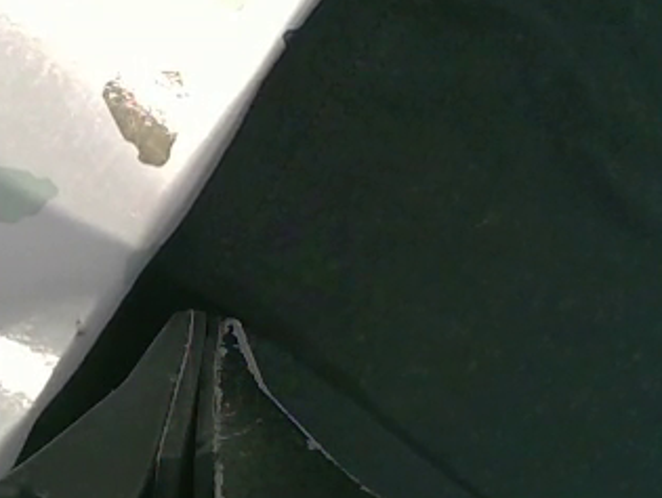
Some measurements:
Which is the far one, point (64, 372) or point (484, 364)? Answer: point (484, 364)
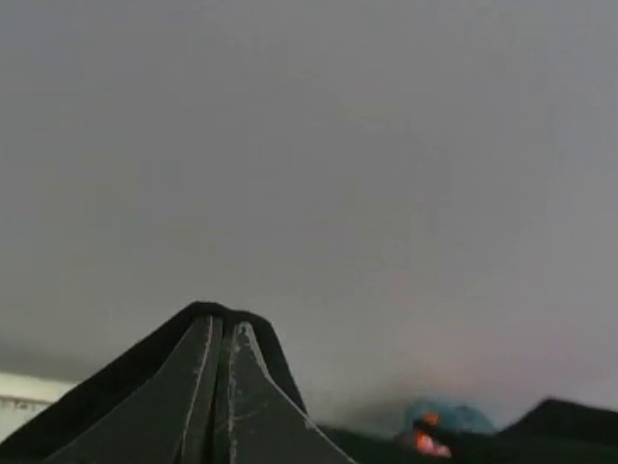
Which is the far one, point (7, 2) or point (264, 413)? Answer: point (7, 2)
